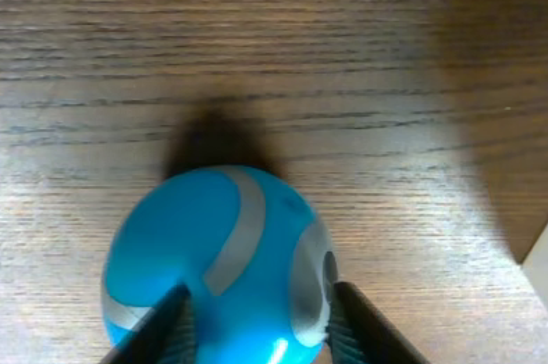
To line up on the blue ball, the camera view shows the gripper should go up.
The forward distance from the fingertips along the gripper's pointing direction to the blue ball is 7mm.
